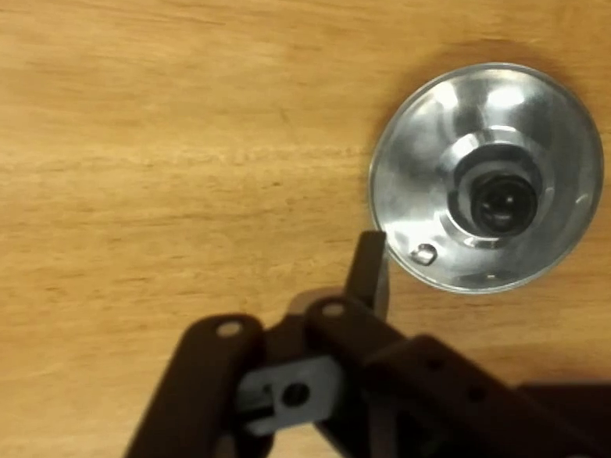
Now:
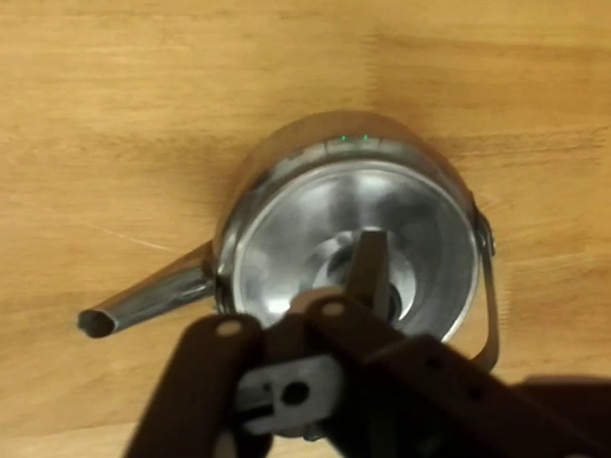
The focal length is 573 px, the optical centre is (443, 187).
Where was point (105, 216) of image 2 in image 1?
out of view
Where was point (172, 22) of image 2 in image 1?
hidden
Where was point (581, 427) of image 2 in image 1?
on the gripper
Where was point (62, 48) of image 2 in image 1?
hidden
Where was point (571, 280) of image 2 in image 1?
out of view
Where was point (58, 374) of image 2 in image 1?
out of view
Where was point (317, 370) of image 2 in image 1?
on the gripper
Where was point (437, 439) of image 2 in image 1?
on the gripper
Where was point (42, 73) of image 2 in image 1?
hidden
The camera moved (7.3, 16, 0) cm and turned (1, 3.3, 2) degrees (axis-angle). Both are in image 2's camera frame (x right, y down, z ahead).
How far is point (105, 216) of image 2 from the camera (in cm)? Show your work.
Same point in image 1: out of view, so can't triangulate
Depth ≈ 26.4 cm
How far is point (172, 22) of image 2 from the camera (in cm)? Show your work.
Same point in image 1: hidden, so can't triangulate
Depth ≈ 24.7 cm
